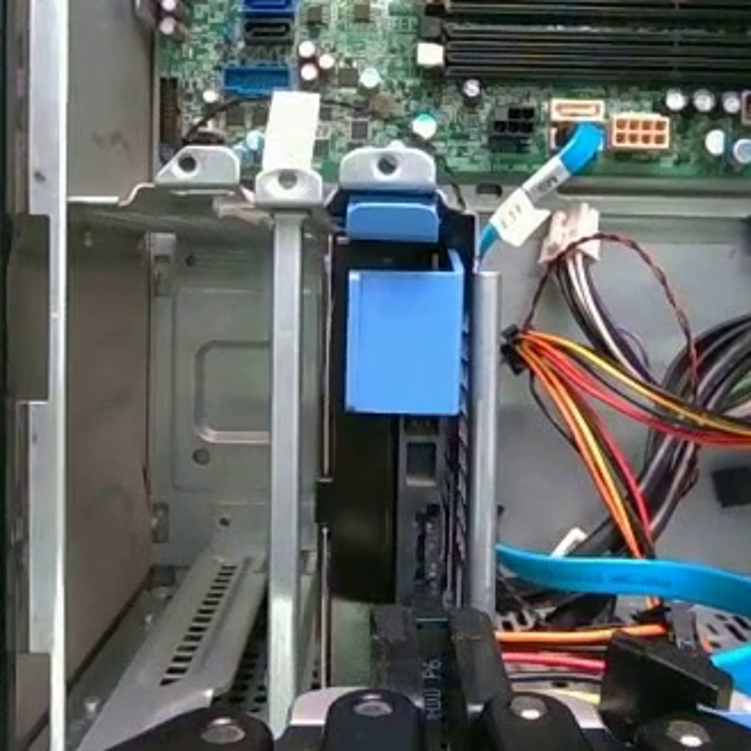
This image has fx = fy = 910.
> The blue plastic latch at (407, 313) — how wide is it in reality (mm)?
21 mm
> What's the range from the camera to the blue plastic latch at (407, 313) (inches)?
6.5 in
